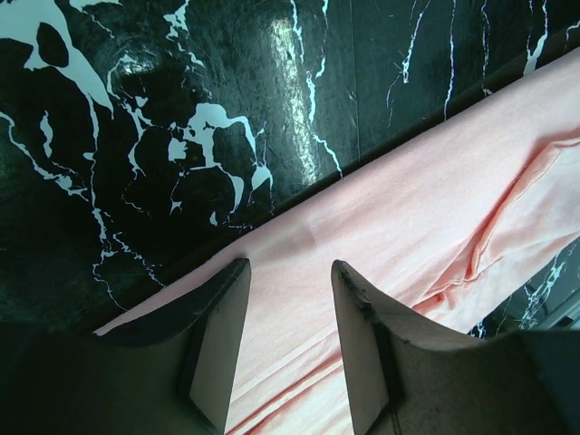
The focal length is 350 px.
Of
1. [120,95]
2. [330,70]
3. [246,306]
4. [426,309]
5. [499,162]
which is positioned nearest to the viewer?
[120,95]

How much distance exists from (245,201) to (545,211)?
0.23 metres

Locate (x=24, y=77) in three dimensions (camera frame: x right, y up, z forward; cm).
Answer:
(-6.8, 3.6, 8.9)

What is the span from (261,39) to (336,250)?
99 mm

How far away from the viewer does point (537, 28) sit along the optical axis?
185mm

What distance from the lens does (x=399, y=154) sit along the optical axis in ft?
0.55

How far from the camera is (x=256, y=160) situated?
13.4 centimetres

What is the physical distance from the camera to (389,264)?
7.84 inches

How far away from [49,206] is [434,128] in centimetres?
16.6

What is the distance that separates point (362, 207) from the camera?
0.17m

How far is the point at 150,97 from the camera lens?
10.5 cm

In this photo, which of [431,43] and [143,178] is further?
[431,43]

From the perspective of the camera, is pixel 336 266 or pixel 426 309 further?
pixel 426 309

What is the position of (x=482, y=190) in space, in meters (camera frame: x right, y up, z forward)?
(0.115, 0.018, 0.211)

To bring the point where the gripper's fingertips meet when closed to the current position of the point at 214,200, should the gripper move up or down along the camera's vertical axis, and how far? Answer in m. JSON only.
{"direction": "up", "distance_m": 0.027}

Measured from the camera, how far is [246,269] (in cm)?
13.8

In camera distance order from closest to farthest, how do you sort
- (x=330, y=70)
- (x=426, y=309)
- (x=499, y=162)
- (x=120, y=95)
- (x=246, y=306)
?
(x=120, y=95) → (x=330, y=70) → (x=246, y=306) → (x=499, y=162) → (x=426, y=309)

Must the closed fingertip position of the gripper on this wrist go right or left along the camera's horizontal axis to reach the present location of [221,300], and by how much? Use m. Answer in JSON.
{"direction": "left", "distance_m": 0.018}

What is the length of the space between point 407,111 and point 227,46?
0.09m

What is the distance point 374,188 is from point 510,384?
13.5 centimetres

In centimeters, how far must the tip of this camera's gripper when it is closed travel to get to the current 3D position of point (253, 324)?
4.0

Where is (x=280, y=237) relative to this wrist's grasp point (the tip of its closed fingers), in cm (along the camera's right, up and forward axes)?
(-0.3, 1.2, 0.3)

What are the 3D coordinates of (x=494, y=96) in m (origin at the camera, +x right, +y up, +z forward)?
(0.108, 0.066, 0.185)

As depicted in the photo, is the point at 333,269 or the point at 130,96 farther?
the point at 333,269

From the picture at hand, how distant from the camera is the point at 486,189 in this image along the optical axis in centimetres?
21.2

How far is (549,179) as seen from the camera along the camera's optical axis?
9.47 inches

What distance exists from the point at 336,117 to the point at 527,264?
26.0 cm
